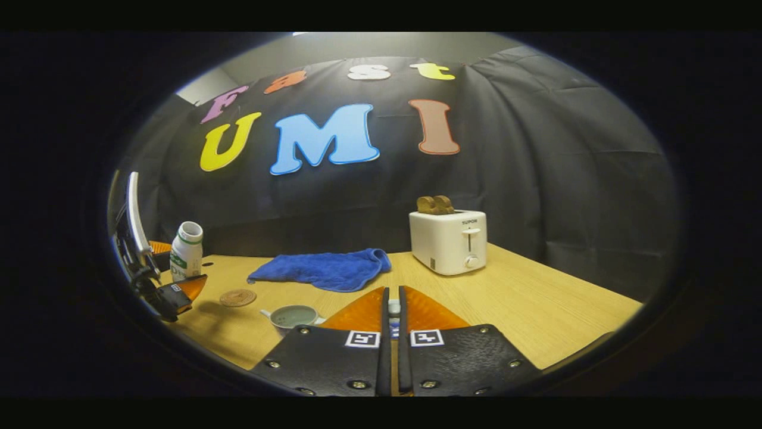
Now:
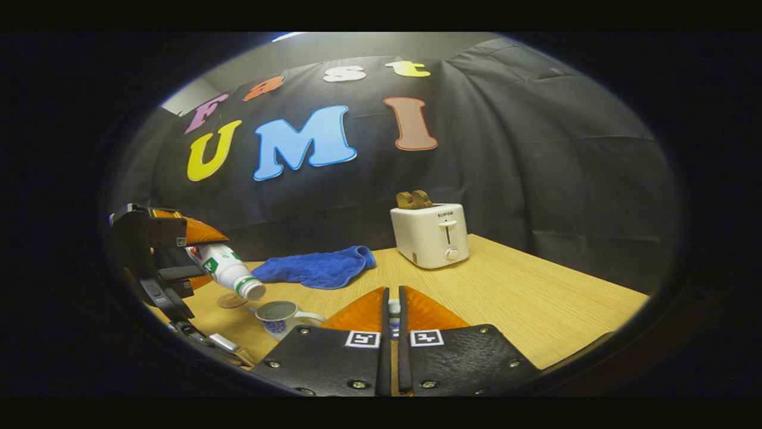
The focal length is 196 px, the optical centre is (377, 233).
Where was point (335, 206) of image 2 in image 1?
[352, 206]
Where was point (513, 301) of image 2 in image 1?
[531, 311]
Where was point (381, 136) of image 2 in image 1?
[405, 137]
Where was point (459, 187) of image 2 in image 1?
[478, 195]
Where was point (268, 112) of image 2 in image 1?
[290, 106]
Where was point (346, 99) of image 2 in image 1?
[371, 98]
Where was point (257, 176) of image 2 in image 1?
[274, 170]
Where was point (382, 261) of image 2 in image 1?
[397, 265]
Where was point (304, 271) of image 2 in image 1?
[316, 272]
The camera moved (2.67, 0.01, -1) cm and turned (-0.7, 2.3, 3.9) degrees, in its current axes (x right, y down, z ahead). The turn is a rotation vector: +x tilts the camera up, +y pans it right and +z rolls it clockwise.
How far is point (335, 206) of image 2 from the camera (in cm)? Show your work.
Same point in image 1: (352, 206)
Lens distortion: small
With the camera's turn undone = (352, 206) rotated by (0.7, -2.3, -3.9) degrees = (342, 205)
Shift in x = 342 - 335 = 7 px, too small to triangulate
Depth ~ 61.6 cm
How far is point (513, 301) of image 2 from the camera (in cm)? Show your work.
Same point in image 1: (531, 311)
Lens distortion: too large to triangulate
Depth ~ 20.8 cm
